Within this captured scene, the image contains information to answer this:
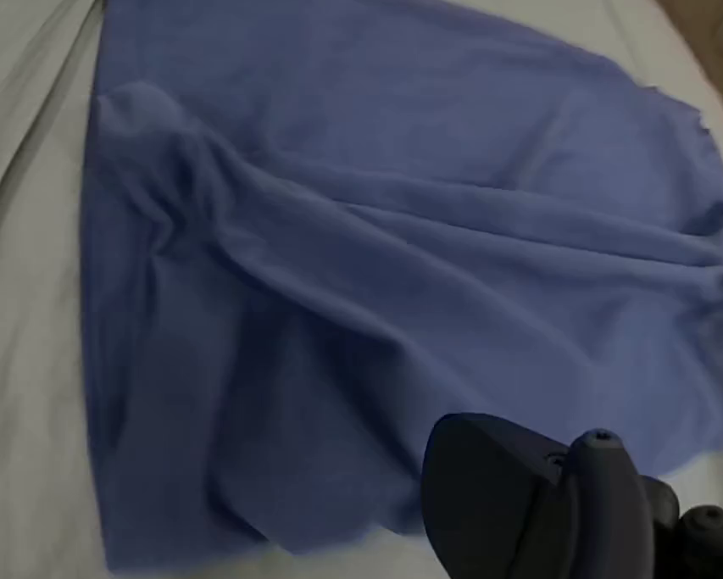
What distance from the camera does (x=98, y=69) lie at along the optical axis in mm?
165

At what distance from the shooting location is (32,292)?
130 mm

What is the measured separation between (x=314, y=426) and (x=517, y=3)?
38.8cm

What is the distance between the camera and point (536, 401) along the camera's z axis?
0.21 metres

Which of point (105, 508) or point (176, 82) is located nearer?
point (105, 508)

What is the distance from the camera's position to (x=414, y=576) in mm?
164

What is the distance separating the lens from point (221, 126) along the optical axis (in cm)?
18.3

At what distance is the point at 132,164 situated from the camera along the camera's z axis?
0.16m

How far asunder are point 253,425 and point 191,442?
0.067 feet

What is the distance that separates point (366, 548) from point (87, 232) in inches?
5.83

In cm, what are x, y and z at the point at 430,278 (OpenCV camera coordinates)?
(2.8, -0.4, 19.9)

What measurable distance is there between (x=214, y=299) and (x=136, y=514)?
2.95 inches

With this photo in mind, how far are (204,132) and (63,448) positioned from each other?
127mm

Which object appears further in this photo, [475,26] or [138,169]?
[475,26]

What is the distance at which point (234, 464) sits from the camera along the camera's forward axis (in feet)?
0.47

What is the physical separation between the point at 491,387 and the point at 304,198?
0.361 ft

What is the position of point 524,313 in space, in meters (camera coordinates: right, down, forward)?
(0.077, 0.013, 0.224)

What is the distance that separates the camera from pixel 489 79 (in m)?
0.29

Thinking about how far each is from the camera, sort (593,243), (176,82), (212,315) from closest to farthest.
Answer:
(212,315)
(176,82)
(593,243)

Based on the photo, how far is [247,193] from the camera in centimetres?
17.4

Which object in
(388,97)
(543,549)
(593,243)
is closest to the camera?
(543,549)

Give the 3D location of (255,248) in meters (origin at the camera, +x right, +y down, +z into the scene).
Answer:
(-0.037, -0.014, 0.168)

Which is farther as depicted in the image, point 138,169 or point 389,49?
point 389,49
